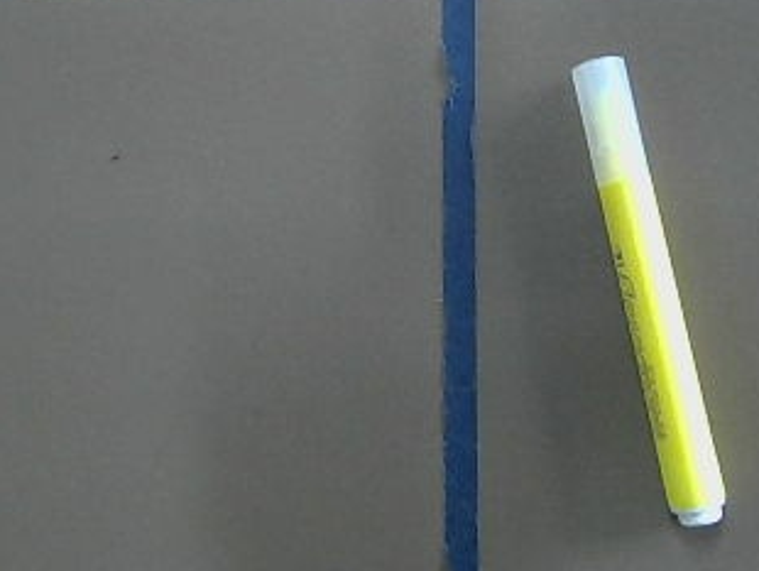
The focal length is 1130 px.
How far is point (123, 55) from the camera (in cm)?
36.1
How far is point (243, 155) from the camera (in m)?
0.351
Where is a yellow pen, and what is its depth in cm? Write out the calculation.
Location: (667, 368)
Opposite edges: (593, 59), (703, 526)
Size in the image = √((703 - 593)² + (526 - 59)²) = 480 px
Real size ≈ 13.4 cm
Distance from the camera = focal length · real size / size in the image = 1130 · 13.4 / 480 = 31.5 cm
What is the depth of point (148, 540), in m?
0.344
